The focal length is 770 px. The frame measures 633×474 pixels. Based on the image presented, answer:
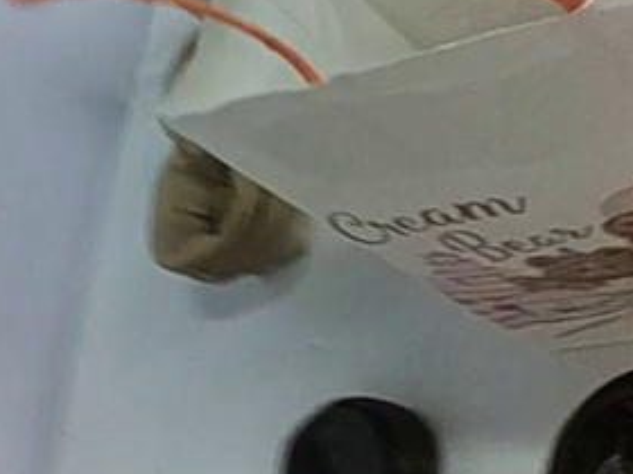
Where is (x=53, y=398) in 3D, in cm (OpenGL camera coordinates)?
(-26.1, -16.8, -73.7)

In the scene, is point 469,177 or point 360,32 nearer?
point 469,177

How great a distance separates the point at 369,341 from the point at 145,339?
0.25 m

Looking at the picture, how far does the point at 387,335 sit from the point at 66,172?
18.46 inches

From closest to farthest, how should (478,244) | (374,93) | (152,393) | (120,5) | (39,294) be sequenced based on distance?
(374,93)
(478,244)
(152,393)
(39,294)
(120,5)

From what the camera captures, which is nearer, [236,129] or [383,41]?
[236,129]

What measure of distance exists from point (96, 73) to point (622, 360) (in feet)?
2.28

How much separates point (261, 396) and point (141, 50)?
1.635 feet

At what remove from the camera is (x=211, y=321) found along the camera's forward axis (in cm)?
61.1

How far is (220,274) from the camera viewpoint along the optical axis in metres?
0.54

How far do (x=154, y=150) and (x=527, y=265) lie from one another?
552mm

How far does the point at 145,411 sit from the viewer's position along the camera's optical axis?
2.059 ft

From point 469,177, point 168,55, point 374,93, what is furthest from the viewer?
point 168,55

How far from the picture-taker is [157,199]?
1.860 ft

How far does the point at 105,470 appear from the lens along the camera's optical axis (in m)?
0.64

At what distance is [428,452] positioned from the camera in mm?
423

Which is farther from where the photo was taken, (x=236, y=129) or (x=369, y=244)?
(x=369, y=244)

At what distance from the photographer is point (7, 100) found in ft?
2.52

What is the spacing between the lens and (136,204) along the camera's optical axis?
75.4cm

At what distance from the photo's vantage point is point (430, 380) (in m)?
0.45

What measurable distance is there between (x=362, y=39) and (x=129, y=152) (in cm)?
53.7

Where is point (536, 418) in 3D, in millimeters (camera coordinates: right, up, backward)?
(118, -100, -399)

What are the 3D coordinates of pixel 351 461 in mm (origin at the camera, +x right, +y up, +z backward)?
(20, -126, -420)
